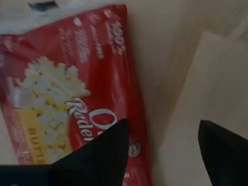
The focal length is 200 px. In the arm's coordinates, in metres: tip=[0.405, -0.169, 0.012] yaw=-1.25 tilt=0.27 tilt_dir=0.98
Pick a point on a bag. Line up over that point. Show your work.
Bag: pixel (62, 86)
Where the gripper would land: (168, 121)
Gap right in the image ≈ -0.062 m
Gap up in the image ≈ 0.023 m
Image right, in the arm's axes = (cos(yaw), sin(yaw)) = (cos(-1.25), sin(-1.25)) = (0.315, -0.949)
Image up, in the arm's axes = (-sin(yaw), cos(yaw)) = (0.949, 0.315)
Move = gap right · image right + gap up · image up = -0.062 · (0.315, -0.949) + 0.023 · (0.949, 0.315) = (0.002, 0.066) m
New position = tip + move = (0.405, -0.169) + (0.002, 0.066) = (0.407, -0.103) m
Distance to move = √(0.002² + 0.066²) = 0.066 m
Lined up to begin with (within 0.02 m)? 0.066 ≥ 0.02, so no
